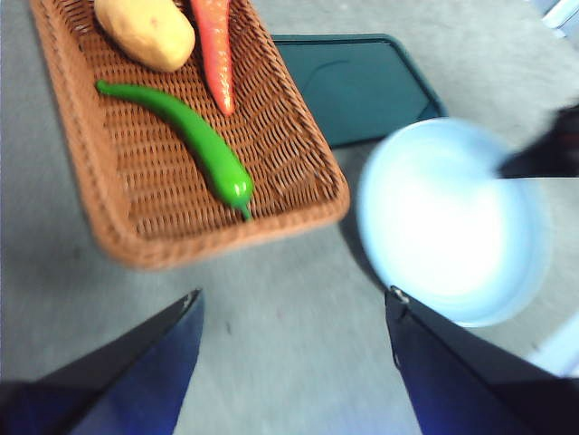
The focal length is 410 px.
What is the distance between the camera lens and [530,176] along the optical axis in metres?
0.40

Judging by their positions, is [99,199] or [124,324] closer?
[99,199]

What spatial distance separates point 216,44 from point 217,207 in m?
0.15

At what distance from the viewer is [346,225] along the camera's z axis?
1.293ft

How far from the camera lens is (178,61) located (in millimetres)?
363

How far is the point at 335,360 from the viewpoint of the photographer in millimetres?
326

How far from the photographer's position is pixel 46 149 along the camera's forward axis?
0.32 m

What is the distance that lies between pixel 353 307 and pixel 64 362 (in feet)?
0.71

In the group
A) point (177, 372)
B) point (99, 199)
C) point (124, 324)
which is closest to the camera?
point (177, 372)

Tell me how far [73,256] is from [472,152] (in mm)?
389

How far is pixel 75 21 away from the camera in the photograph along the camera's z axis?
36.5cm

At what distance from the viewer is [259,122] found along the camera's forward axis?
0.39 meters

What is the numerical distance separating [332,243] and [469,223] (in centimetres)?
17.1

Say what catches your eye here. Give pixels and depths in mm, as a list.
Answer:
- brown wicker basket (90, 194): 256 mm
- dark green tray (363, 85): 505 mm
- pepper (192, 135): 335 mm
- plate (452, 222): 447 mm

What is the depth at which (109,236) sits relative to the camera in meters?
0.25

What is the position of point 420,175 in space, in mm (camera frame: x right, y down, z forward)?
(132, -45, 438)

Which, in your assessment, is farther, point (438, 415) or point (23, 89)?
point (23, 89)

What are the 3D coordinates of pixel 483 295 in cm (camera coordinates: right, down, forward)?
(18.3, 7.6, 40.3)
